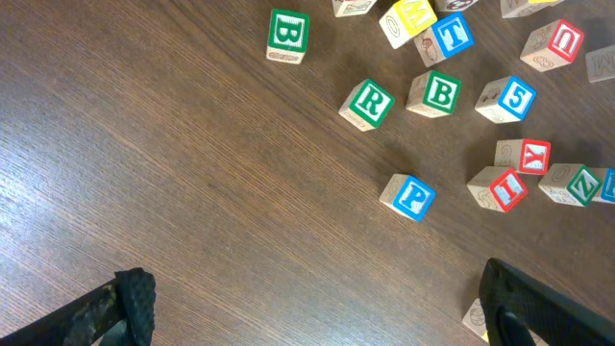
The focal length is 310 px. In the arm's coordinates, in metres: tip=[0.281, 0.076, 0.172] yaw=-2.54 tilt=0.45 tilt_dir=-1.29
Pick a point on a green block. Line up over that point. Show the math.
Green block: at (289, 27)
Spot straight below the gripper: (274, 205)
Gap right in the image ≈ 0.009 m
Gap up in the image ≈ 0.143 m
Image right, in the arm's axes = (cos(yaw), sin(yaw)) = (cos(-2.54), sin(-2.54)) = (-0.824, -0.566)
Image up, in the arm's axes = (-sin(yaw), cos(yaw)) = (0.566, -0.824)
Move = gap right * image right + gap up * image up = 0.009 * (-0.824, -0.566) + 0.143 * (0.566, -0.824) = (0.074, -0.123) m
Target = tip + move = (0.281, 0.076) + (0.074, -0.123) = (0.355, -0.047) m
Distance to move = sqrt(0.074^2 + (-0.123)^2) = 0.144 m
Lined up already (within 0.02 m)? 0.144 >= 0.02, so no
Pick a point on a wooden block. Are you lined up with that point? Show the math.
Wooden block: at (506, 97)
Spot straight below the gripper: (274, 205)
Gap right in the image ≈ 0.202 m
Gap up in the image ≈ 0.098 m
Image right, in the arm's axes = (cos(yaw), sin(yaw)) = (cos(-2.54), sin(-2.54)) = (-0.824, -0.566)
Image up, in the arm's axes = (-sin(yaw), cos(yaw)) = (0.566, -0.824)
Move = gap right * image right + gap up * image up = 0.202 * (-0.824, -0.566) + 0.098 * (0.566, -0.824) = (-0.111, -0.195) m
Target = tip + move = (0.281, 0.076) + (-0.111, -0.195) = (0.170, -0.119) m
Distance to move = sqrt((-0.111)^2 + (-0.195)^2) = 0.224 m
Lined up (within 0.02 m)? 0.224 >= 0.02, so no
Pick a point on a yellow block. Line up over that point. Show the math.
Yellow block: at (419, 15)
Spot straight below the gripper: (274, 205)
Gap right in the image ≈ 0.117 m
Gap up in the image ≈ 0.161 m
Image right, in the arm's axes = (cos(yaw), sin(yaw)) = (cos(-2.54), sin(-2.54)) = (-0.824, -0.566)
Image up, in the arm's axes = (-sin(yaw), cos(yaw)) = (0.566, -0.824)
Move = gap right * image right + gap up * image up = 0.117 * (-0.824, -0.566) + 0.161 * (0.566, -0.824) = (-0.005, -0.199) m
Target = tip + move = (0.281, 0.076) + (-0.005, -0.199) = (0.276, -0.123) m
Distance to move = sqrt((-0.005)^2 + (-0.199)^2) = 0.199 m
Lined up already (within 0.02 m)? 0.199 >= 0.02, so no
